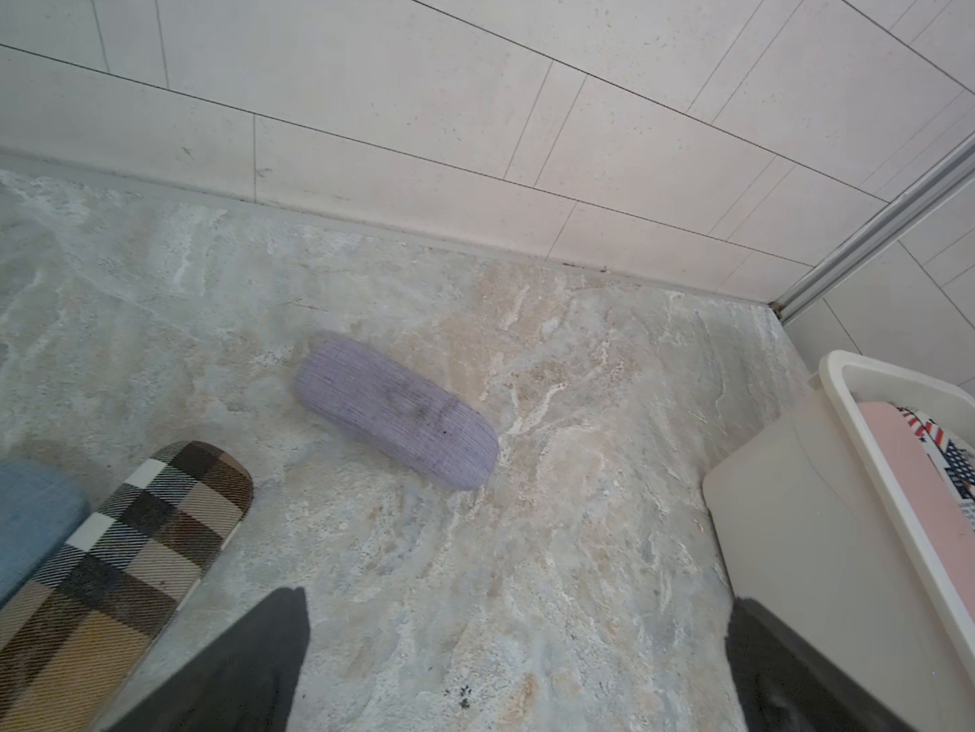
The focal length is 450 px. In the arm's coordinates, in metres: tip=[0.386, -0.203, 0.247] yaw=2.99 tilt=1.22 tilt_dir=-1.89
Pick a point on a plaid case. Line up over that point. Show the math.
Plaid case: at (100, 585)
Going straight down, the gripper lands at: (351, 707)
Error right in the picture ≈ -0.131 m
Error up in the picture ≈ 0.038 m
Picture right, in the arm's axes = (cos(yaw), sin(yaw)) = (cos(2.99), sin(2.99)) = (-0.989, 0.151)
Picture up, in the arm's axes = (-sin(yaw), cos(yaw)) = (-0.151, -0.989)
Move = error right * picture right + error up * picture up = -0.131 * (-0.989, 0.151) + 0.038 * (-0.151, -0.989) = (0.124, -0.057) m
New position = tip + move = (0.386, -0.203) + (0.124, -0.057) = (0.510, -0.260) m
Length of the move = sqrt(0.124^2 + (-0.057)^2) = 0.136 m
Lined up to begin with (within 0.02 m)? 0.136 >= 0.02, so no
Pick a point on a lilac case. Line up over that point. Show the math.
Lilac case: at (397, 430)
Going straight down, the gripper lands at: (351, 707)
Error right in the picture ≈ -0.007 m (as if seen from straight overhead; perspective puts the point's pixel right of the landing spot)
Error up in the picture ≈ 0.147 m
Picture right, in the arm's axes = (cos(yaw), sin(yaw)) = (cos(2.99), sin(2.99)) = (-0.989, 0.151)
Picture up, in the arm's axes = (-sin(yaw), cos(yaw)) = (-0.151, -0.989)
Move = error right * picture right + error up * picture up = -0.007 * (-0.989, 0.151) + 0.147 * (-0.151, -0.989) = (-0.015, -0.146) m
New position = tip + move = (0.386, -0.203) + (-0.015, -0.146) = (0.371, -0.349) m
Length of the move = sqrt((-0.015)^2 + (-0.146)^2) = 0.147 m
Lined up to begin with (within 0.02 m)? 0.147 >= 0.02, so no
